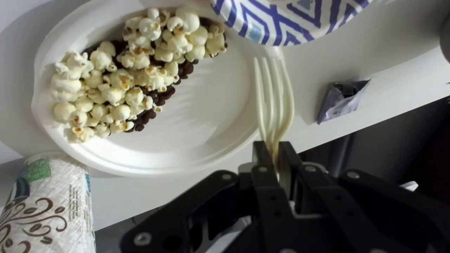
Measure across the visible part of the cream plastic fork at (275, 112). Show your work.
Real span: about 2.4 cm
Edge pixels: (257, 114), (293, 111)
Apparent span = sqrt((293 - 257)^2 + (114 - 111)^2) = 36 px
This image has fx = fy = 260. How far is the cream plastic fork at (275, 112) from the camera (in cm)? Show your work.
Distance = focal length * real span / apparent span = 260 * 2.4 / 36 = 17.3 cm
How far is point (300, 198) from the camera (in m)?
0.128
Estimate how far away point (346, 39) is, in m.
0.265
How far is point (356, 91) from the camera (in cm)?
31.0
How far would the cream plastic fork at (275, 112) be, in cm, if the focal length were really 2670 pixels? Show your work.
Distance = focal length * real span / apparent span = 2670 * 2.4 / 36 = 178.0 cm
